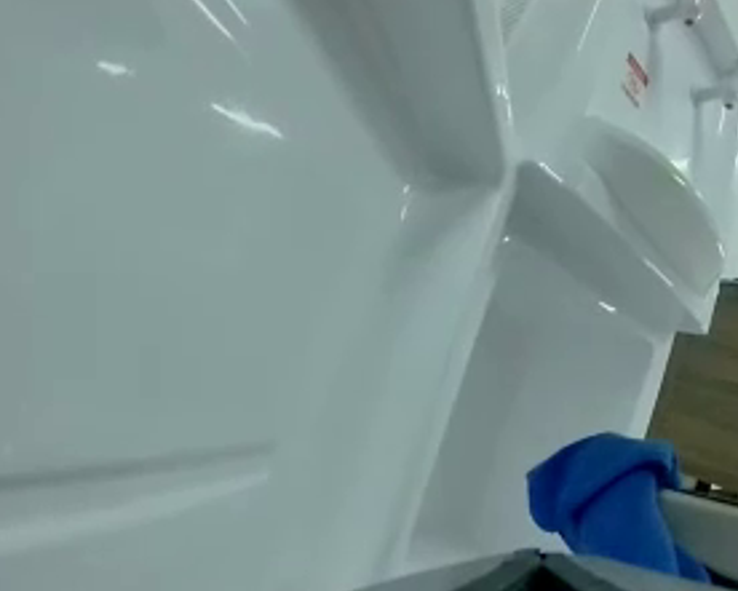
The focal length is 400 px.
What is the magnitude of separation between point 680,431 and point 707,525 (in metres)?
0.959

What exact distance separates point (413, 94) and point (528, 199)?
0.110 meters

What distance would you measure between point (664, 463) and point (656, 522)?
0.095ft

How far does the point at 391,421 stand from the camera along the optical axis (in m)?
0.183

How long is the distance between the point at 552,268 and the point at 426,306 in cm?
13.8

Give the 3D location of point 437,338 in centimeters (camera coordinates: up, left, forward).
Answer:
(-2.0, -3.1, 19.1)

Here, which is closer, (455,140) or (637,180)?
(455,140)

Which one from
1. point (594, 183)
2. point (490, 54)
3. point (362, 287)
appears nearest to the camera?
point (490, 54)

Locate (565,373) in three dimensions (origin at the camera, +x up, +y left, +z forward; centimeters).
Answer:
(-8.5, -21.4, 40.4)

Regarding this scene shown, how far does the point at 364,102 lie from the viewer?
15.0cm

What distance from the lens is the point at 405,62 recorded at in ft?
0.457

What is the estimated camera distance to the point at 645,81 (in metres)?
0.293

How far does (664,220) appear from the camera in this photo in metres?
0.239

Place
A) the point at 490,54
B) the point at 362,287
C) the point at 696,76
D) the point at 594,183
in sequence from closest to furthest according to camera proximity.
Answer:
the point at 490,54, the point at 362,287, the point at 594,183, the point at 696,76

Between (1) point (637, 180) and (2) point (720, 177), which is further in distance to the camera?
(2) point (720, 177)

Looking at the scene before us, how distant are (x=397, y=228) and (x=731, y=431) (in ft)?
3.376

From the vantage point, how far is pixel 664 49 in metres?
0.300

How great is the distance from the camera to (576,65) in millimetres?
220

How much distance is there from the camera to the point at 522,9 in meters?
0.314

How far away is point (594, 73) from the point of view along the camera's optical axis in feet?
0.733

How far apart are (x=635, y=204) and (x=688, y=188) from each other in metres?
0.048

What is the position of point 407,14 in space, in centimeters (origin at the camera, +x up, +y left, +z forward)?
(8.8, -0.6, 11.9)

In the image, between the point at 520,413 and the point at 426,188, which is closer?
the point at 426,188
